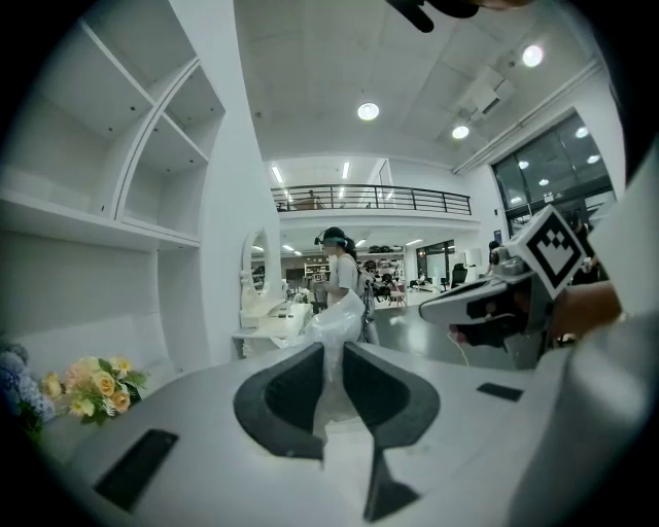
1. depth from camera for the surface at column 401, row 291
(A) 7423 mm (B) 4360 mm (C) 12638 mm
(B)
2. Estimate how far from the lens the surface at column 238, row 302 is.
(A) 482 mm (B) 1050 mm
(B)
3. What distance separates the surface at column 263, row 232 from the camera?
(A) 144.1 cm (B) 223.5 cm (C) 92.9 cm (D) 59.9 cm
(A)
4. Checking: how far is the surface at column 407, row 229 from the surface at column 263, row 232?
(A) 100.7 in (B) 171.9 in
(B)
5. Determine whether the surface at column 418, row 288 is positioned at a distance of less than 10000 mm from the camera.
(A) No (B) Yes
(B)
